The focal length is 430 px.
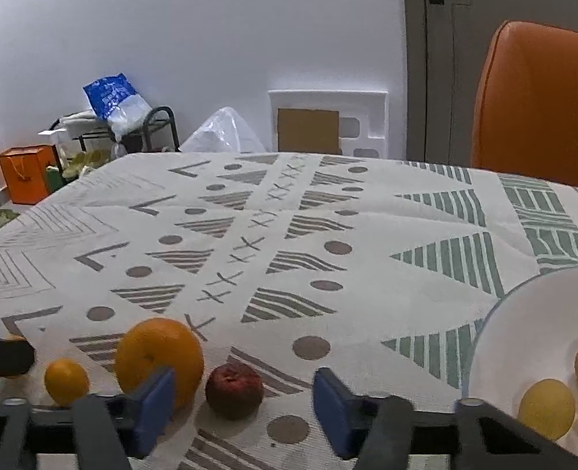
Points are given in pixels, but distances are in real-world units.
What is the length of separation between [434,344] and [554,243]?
14.9 centimetres

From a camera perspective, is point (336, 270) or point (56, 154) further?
point (56, 154)

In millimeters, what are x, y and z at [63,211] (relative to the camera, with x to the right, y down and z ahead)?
(-223, -27, 387)

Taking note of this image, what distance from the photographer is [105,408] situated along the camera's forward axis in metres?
0.08

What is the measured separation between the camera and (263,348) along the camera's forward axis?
210mm

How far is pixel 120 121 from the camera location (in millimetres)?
1677

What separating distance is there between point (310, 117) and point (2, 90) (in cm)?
187.1

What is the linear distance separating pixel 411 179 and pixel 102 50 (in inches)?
74.00

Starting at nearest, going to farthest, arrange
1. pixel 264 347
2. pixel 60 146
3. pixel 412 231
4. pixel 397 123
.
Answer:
pixel 264 347, pixel 412 231, pixel 397 123, pixel 60 146

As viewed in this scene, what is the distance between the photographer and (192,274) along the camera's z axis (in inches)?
10.67

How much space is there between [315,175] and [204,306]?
203mm

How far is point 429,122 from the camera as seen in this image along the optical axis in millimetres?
1513

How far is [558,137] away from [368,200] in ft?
1.34

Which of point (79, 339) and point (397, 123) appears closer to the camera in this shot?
point (79, 339)

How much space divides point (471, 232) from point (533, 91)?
380 mm

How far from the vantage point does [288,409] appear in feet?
0.59

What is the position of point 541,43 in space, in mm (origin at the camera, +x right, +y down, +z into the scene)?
(387, -294, 522)

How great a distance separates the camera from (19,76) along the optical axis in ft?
6.45

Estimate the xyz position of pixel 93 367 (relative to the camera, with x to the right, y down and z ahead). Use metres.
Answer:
(-0.103, 0.070, 0.204)

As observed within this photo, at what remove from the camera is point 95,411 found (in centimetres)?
7.8

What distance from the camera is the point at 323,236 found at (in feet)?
0.98

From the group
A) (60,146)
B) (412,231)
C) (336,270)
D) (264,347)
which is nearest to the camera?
(264,347)
